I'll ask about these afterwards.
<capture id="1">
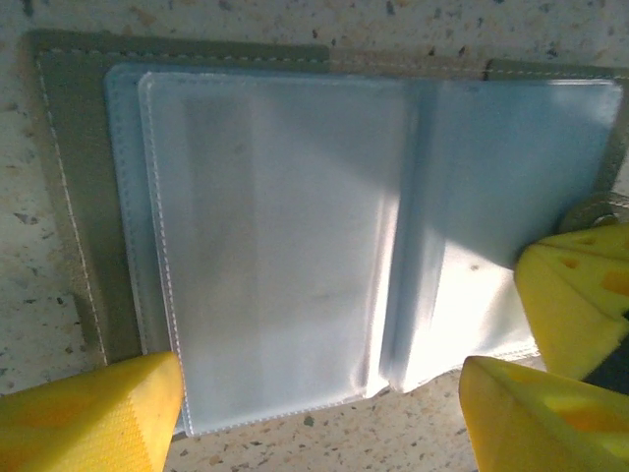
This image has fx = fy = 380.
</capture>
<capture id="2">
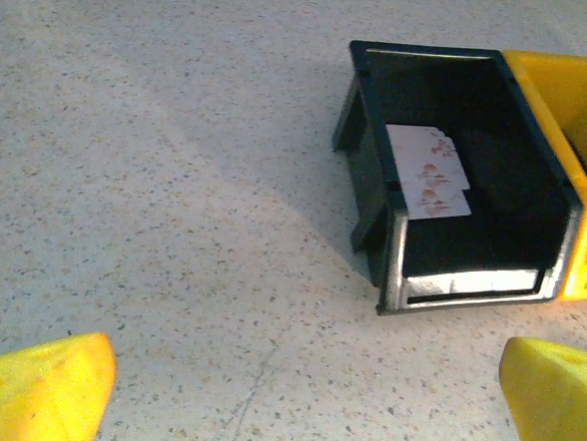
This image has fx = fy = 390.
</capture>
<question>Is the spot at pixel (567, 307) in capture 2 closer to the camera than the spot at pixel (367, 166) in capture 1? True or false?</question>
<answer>false</answer>
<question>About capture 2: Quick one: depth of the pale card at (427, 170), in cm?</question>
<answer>31.5 centimetres</answer>
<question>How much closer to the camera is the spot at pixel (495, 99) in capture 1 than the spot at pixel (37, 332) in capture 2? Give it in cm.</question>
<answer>12.7 centimetres</answer>
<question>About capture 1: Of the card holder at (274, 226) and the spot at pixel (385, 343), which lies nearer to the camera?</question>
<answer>the card holder at (274, 226)</answer>
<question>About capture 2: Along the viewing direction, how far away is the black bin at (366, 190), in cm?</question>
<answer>27.2 centimetres</answer>
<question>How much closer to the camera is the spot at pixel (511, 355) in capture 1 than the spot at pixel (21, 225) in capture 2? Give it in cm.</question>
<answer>11.5 centimetres</answer>
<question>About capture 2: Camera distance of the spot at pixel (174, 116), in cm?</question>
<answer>32.0 centimetres</answer>
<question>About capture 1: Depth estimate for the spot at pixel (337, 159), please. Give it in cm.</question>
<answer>8.9 centimetres</answer>
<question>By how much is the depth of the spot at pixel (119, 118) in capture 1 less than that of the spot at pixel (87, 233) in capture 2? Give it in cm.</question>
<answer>18.5 centimetres</answer>
